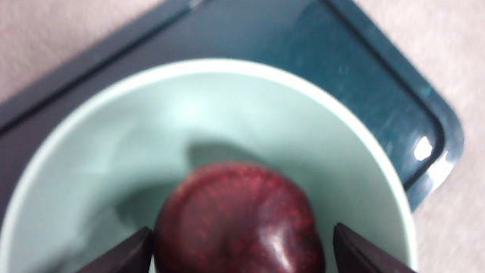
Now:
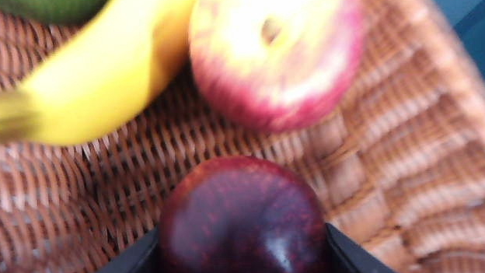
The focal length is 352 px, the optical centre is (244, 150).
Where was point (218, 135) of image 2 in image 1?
out of view
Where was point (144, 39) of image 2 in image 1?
out of view
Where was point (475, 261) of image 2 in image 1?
out of view
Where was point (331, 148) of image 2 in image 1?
out of view
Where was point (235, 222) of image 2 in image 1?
moved
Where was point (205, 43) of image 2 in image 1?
out of view
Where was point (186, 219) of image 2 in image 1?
moved
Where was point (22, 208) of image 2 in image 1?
out of view
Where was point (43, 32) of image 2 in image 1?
out of view
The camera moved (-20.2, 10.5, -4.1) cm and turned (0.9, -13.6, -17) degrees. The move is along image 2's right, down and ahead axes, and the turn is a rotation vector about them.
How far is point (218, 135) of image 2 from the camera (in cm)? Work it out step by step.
Match in image 1: out of view, so can't triangulate
Estimated depth ≈ 18.2 cm
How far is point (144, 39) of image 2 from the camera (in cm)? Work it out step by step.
Match in image 1: out of view, so can't triangulate
Estimated depth ≈ 14.6 cm
